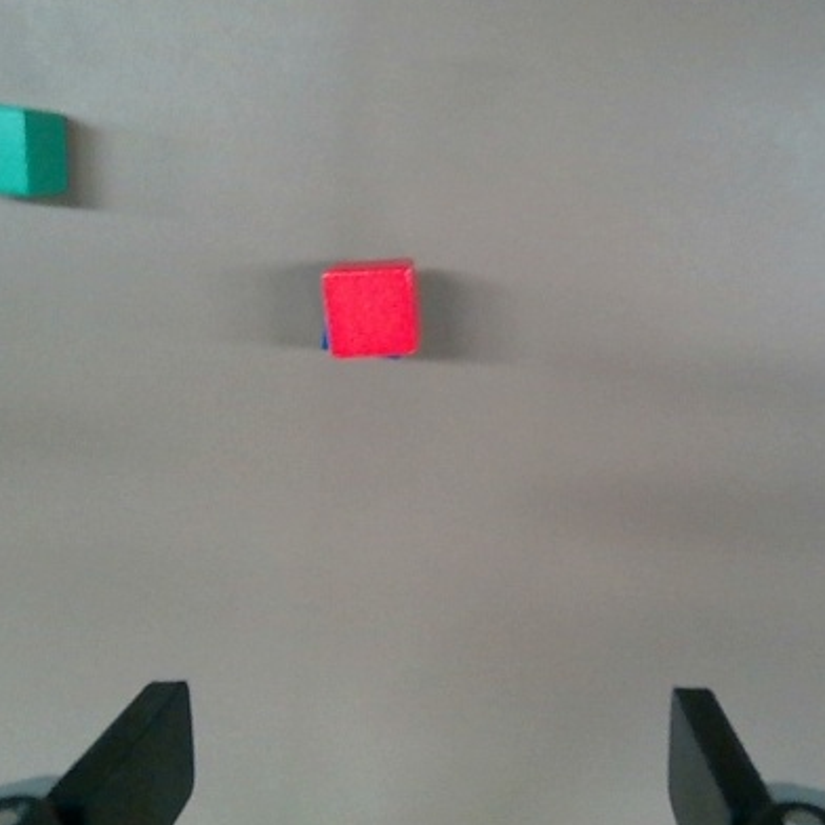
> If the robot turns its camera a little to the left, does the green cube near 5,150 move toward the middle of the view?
Yes
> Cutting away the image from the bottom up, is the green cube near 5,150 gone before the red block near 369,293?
No
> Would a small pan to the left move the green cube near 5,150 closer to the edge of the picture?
No
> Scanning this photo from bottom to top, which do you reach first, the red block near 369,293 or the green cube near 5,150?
The red block
